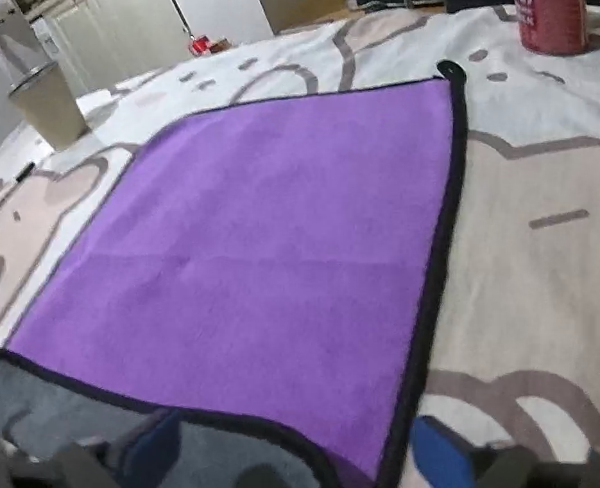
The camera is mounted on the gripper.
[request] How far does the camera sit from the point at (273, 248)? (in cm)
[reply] Roughly 27.4 centimetres.
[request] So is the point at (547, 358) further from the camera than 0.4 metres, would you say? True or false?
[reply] false
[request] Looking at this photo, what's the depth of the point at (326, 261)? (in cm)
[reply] Estimated at 25.3 centimetres.
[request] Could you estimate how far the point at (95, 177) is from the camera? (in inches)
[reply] Roughly 17.5 inches.
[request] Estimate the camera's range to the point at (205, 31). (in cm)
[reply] Roughly 216.0 centimetres from the viewpoint.
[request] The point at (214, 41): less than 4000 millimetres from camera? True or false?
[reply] true
